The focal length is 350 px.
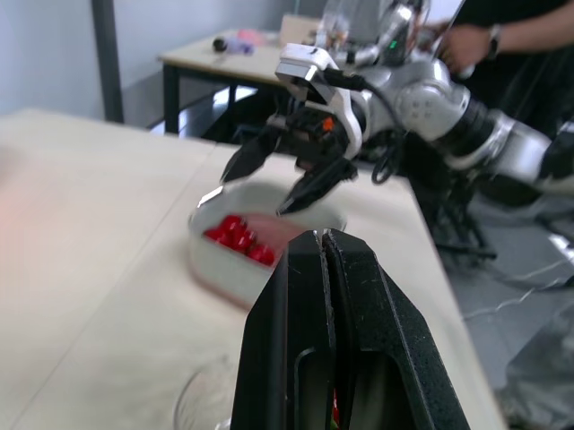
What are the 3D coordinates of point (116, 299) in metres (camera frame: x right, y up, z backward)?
(-0.177, -0.086, -0.356)

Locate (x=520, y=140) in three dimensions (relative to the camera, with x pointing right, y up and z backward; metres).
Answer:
(0.226, 0.074, -0.345)

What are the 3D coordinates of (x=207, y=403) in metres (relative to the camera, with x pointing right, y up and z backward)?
(-0.065, -0.148, -0.277)

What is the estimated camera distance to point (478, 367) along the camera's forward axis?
368 millimetres

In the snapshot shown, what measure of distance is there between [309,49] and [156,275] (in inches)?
11.10

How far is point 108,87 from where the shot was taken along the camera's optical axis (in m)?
1.10

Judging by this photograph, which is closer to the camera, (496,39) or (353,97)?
(353,97)

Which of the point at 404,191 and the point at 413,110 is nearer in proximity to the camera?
the point at 413,110

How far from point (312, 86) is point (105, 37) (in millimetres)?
1031

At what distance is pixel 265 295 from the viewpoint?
7.1 cm

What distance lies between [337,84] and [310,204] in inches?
3.81

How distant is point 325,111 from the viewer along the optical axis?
30.4 centimetres

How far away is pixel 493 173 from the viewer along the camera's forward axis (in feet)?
1.17

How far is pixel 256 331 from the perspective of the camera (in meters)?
0.06

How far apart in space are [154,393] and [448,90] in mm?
369

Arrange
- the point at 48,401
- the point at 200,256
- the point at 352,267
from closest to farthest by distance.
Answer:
the point at 352,267 < the point at 48,401 < the point at 200,256

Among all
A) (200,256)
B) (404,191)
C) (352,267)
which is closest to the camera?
(352,267)

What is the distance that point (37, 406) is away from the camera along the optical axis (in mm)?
261

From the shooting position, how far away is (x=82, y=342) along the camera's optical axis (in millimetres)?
311

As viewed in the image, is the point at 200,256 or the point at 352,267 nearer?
the point at 352,267

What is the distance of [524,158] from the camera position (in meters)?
0.34

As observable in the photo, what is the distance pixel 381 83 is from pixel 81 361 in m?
0.37

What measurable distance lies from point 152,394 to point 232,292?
0.363 feet
